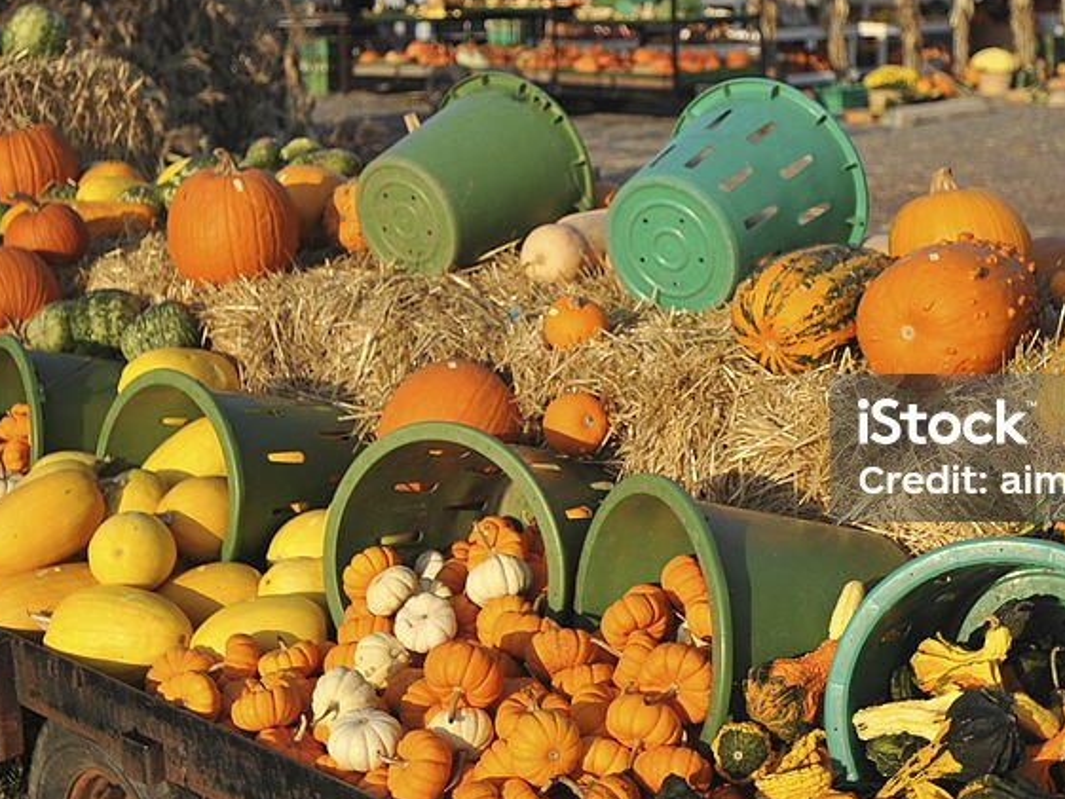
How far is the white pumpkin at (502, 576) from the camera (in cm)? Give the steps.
Edges: (465, 580), (532, 580)
True size ≈ 15.8 cm
Size in the image = 532 − 465 = 67 px
Focal length ≈ 1440 px
Distance = focal length × true size / size in the image = 1440 × 15.8 / 67 = 339.6 cm
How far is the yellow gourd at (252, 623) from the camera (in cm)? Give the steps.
Edges: (194, 632), (328, 620)
True size ≈ 32.3 cm
Size in the image = √((328 − 194)² + (632 − 620)²) = 135 px
Distance = focal length × true size / size in the image = 1440 × 32.3 / 135 = 344.5 cm
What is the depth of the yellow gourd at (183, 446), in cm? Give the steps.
Edges: (140, 467), (227, 467)
True size ≈ 25.3 cm
Size in the image = 227 − 140 = 87 px
Distance = focal length × true size / size in the image = 1440 × 25.3 / 87 = 418.8 cm
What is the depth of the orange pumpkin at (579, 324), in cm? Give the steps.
Edges: (542, 324), (609, 324)
True size ≈ 20.9 cm
Size in the image = 609 − 542 = 67 px
Distance = focal length × true size / size in the image = 1440 × 20.9 / 67 = 449.2 cm
